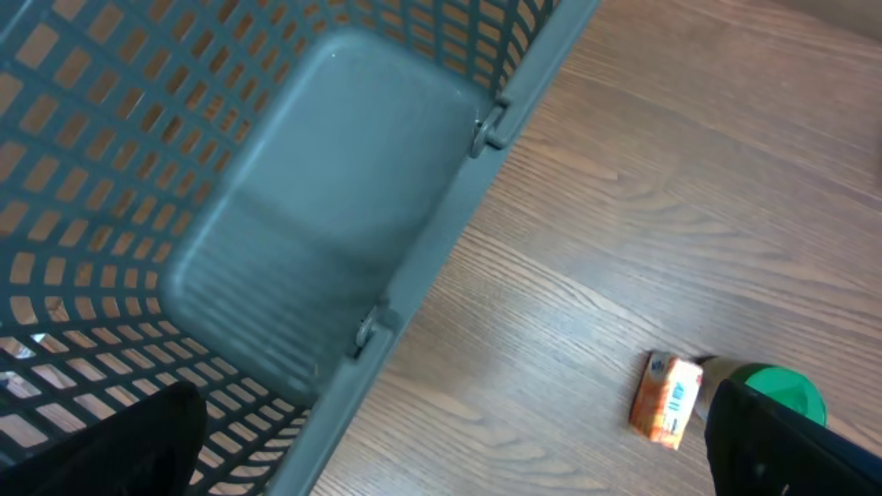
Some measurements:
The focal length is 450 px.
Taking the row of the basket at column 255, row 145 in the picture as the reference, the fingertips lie below it.
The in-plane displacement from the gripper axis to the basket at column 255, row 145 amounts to 19.9 cm left and 3.6 cm down.
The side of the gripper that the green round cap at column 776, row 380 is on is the right.
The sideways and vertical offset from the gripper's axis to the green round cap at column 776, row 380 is 26.2 cm right and 17.4 cm down.
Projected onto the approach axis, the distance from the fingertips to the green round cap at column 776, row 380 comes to 19.8 cm.
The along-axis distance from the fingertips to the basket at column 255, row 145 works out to 40.0 cm.
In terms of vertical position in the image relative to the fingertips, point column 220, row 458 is further down.
